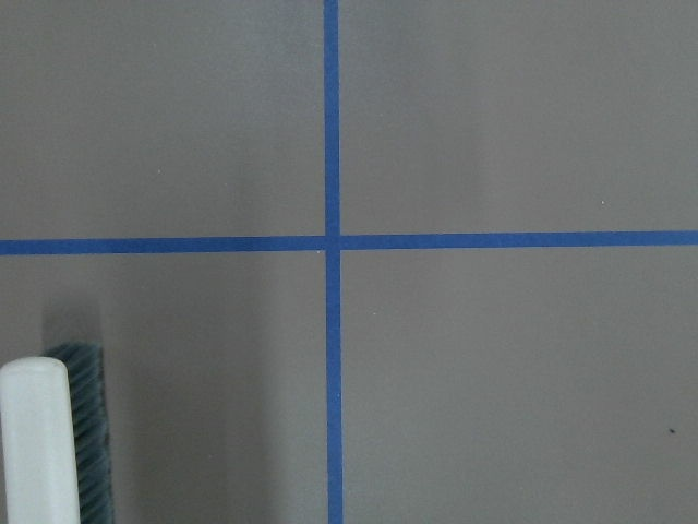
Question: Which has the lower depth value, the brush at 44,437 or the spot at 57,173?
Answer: The brush at 44,437 is closer.

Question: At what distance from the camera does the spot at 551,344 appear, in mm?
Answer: That's 341 millimetres.

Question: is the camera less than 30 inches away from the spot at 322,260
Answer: yes

